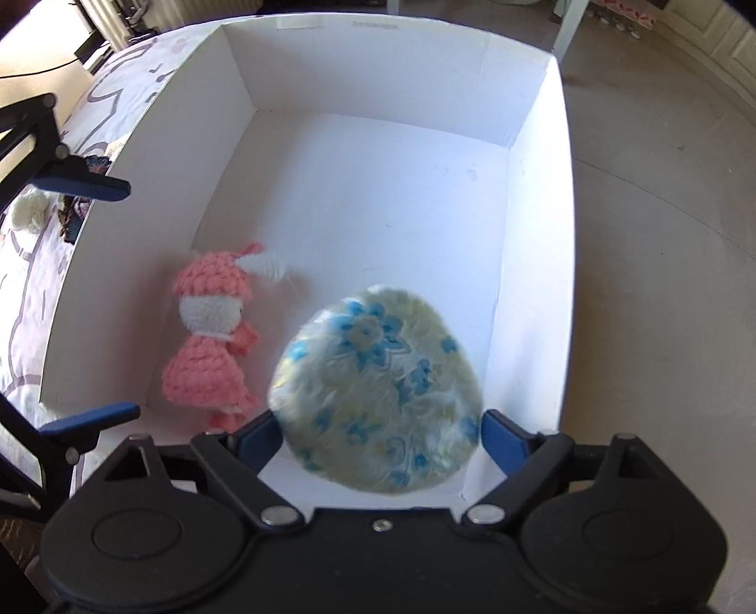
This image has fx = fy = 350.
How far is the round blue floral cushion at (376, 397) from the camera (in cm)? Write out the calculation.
Physical span ≈ 6.8 cm
Endpoints: (288, 443), (462, 354)
Span in pixels = √((462 − 288)² + (443 − 354)²) = 195 px
Depth = focal length × physical span ÷ span in pixels = 350 × 6.8 ÷ 195 = 12.2 cm
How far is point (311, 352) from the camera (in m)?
0.111
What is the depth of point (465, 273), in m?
0.251
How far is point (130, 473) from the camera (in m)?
0.066
